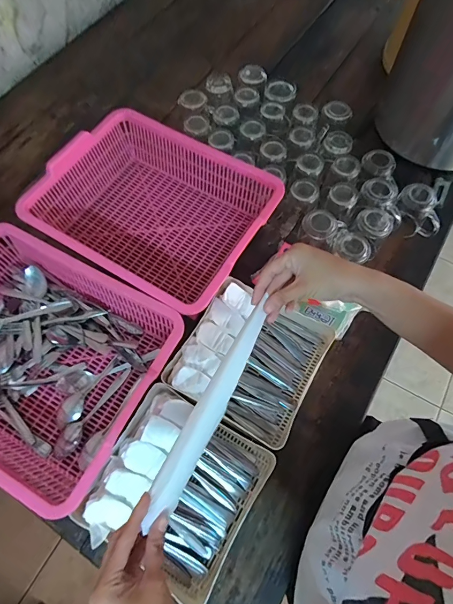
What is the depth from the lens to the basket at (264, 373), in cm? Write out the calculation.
Opposite edges: (186, 339), (303, 400)
Actual size parallel to the image plane ≈ 21.9 cm
Size in pixels = √((303 − 186)² + (400 − 339)²) = 132 px
Focal length ≈ 370 px
Depth = focal length × actual size ÷ size in pixels = 370 × 21.9 ÷ 132 = 61.4 cm
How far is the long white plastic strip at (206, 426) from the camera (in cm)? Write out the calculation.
Opposite edges: (268, 295), (142, 535)
Actual size parallel to the image plane ≈ 28.2 cm
Size in pixels = √((268 − 142)² + (535 − 295)²) = 271 px
Depth = focal length × actual size ÷ size in pixels = 370 × 28.2 ÷ 271 = 38.5 cm
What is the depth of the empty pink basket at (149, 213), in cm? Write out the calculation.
Opposite edges: (60, 149), (241, 255)
Actual size parallel to the image plane ≈ 39.4 cm
Size in pixels = √((241 − 60)² + (255 − 149)²) = 210 px
Depth = focal length × actual size ÷ size in pixels = 370 × 39.4 ÷ 210 = 69.4 cm
